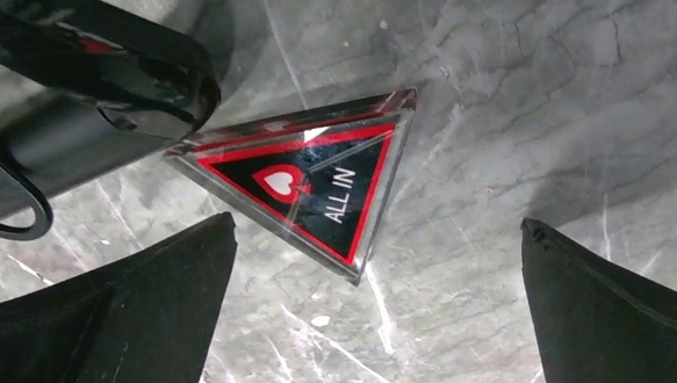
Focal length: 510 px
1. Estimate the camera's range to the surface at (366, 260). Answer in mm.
166 mm
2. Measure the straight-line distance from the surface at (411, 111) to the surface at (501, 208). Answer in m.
0.043 m
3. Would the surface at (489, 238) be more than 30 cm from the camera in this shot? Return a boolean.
false
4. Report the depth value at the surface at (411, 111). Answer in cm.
12.2 cm
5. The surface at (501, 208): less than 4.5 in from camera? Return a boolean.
false
